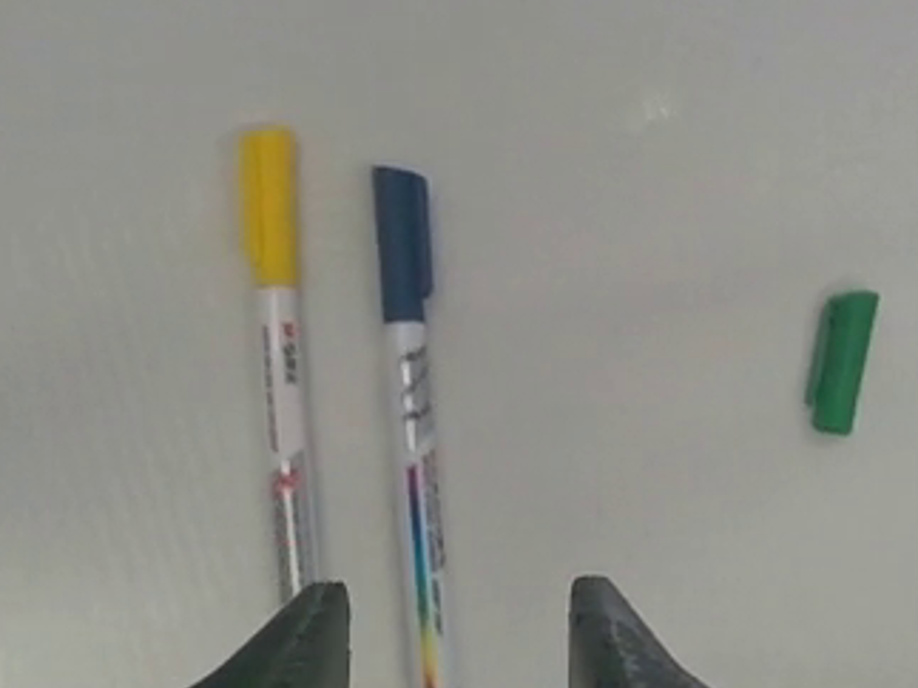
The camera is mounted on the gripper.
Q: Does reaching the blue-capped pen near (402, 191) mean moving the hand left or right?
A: left
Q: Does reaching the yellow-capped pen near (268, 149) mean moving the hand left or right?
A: left
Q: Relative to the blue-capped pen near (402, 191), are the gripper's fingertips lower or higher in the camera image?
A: lower
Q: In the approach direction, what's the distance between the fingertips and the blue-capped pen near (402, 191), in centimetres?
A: 14.9 centimetres
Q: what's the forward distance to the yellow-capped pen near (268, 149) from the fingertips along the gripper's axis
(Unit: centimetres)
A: 15.0 centimetres
